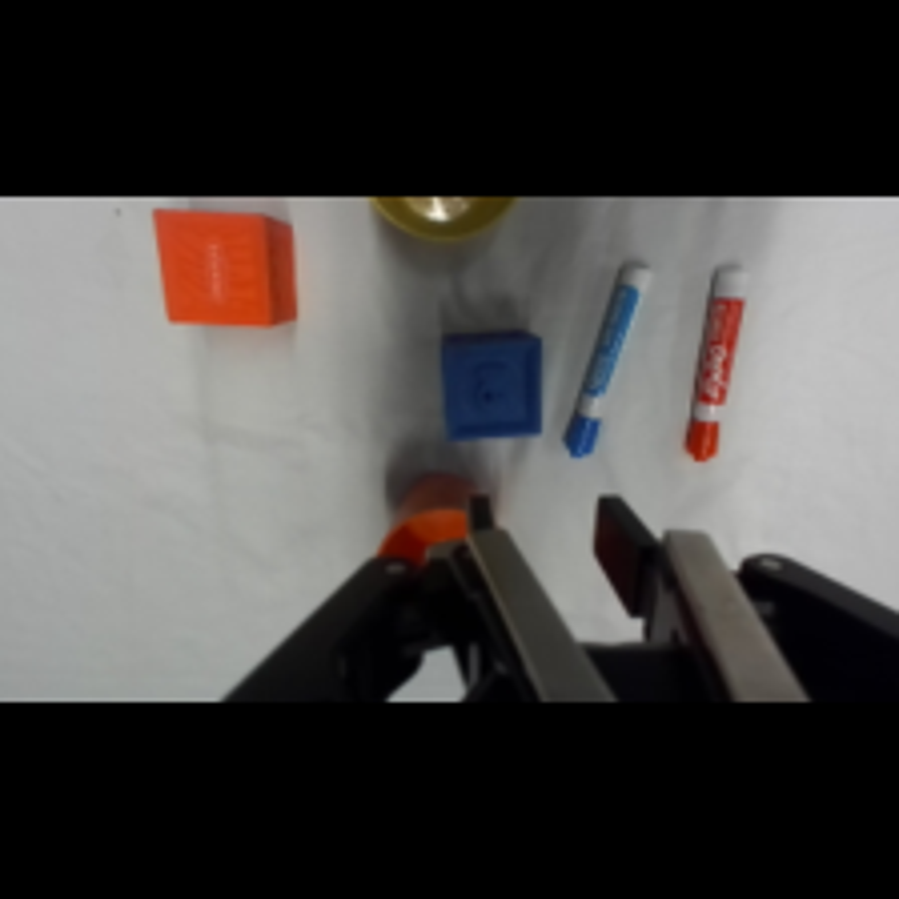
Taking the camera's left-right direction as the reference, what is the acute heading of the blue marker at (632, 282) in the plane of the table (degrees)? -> About 77°.
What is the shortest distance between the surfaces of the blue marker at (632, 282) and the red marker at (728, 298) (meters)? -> About 0.04 metres.
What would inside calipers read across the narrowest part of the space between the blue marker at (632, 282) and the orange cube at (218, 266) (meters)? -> About 0.19 metres.
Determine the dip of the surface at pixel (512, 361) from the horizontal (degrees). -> About 4°.
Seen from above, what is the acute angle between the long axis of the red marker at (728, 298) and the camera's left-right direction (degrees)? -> About 88°.
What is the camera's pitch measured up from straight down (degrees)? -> About 17°.
